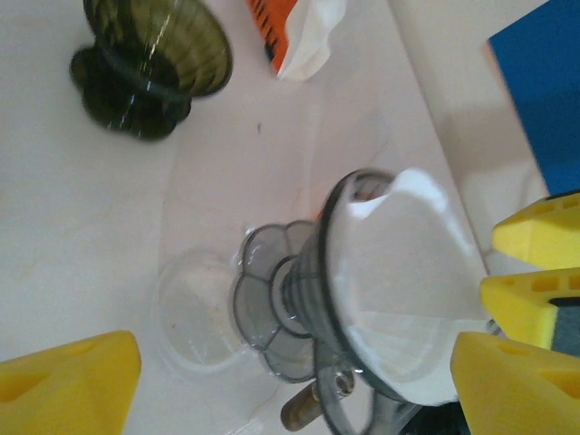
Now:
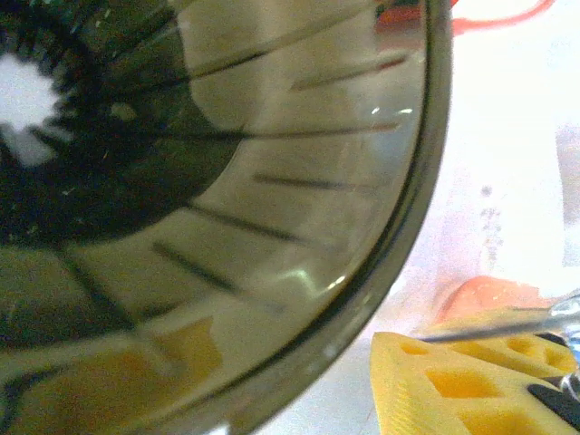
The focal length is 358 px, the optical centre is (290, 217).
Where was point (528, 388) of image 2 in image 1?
on the gripper
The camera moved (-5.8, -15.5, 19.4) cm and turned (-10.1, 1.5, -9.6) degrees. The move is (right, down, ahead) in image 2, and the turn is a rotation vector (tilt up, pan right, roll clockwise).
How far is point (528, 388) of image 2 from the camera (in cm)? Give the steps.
In image 1: it moves with the camera, so can't triangulate
Estimated depth ≈ 6.2 cm
